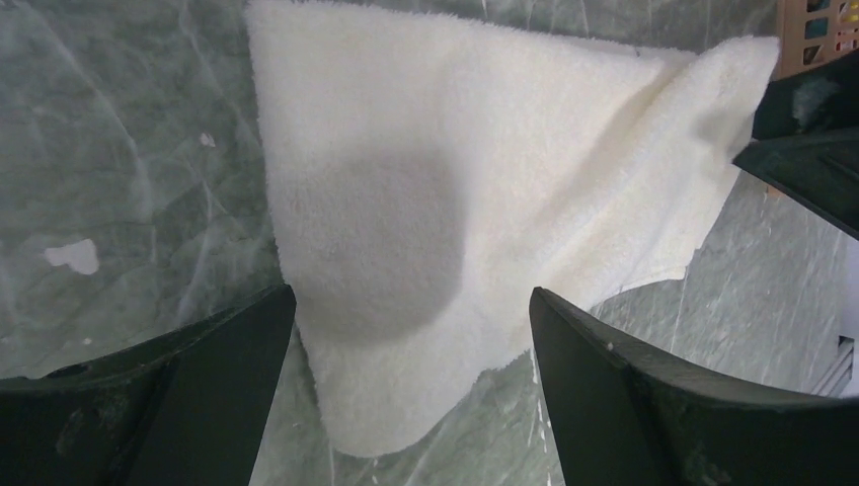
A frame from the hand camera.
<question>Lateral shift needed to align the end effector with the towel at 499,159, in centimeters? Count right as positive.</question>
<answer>3.8</answer>
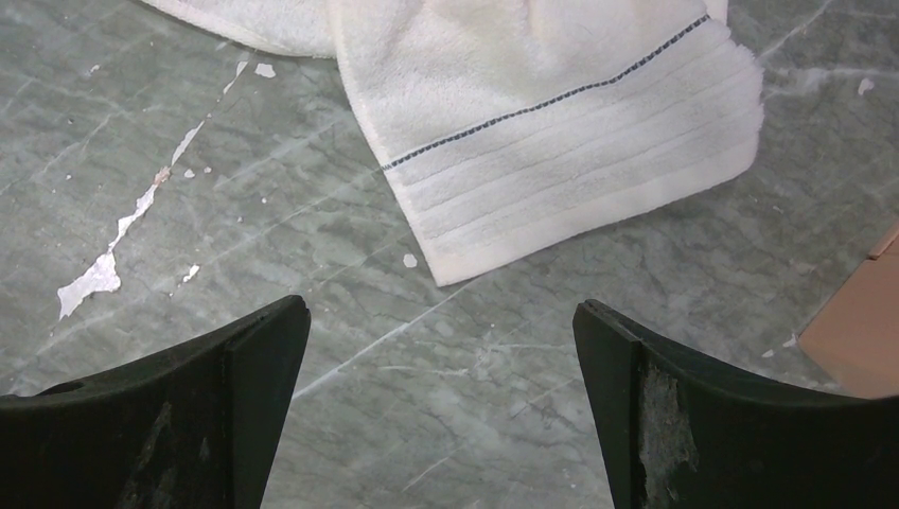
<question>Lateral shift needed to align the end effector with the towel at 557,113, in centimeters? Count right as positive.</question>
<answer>5.5</answer>
